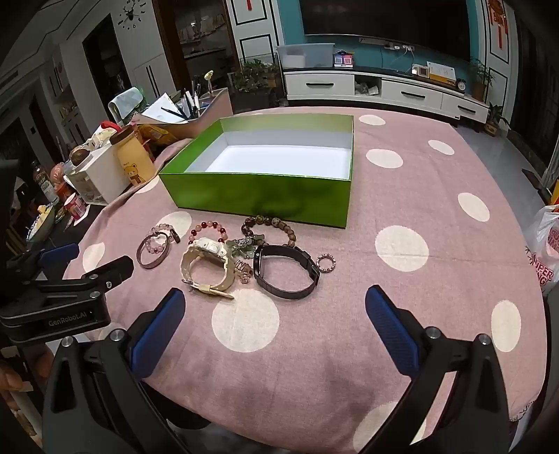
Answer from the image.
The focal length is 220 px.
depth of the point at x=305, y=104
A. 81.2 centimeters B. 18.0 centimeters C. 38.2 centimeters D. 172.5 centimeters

D

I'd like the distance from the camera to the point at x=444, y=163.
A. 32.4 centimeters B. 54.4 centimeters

A

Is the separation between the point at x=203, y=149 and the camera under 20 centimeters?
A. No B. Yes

A

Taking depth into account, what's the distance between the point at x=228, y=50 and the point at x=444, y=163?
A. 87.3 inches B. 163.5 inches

B

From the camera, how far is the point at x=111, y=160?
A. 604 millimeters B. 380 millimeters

B

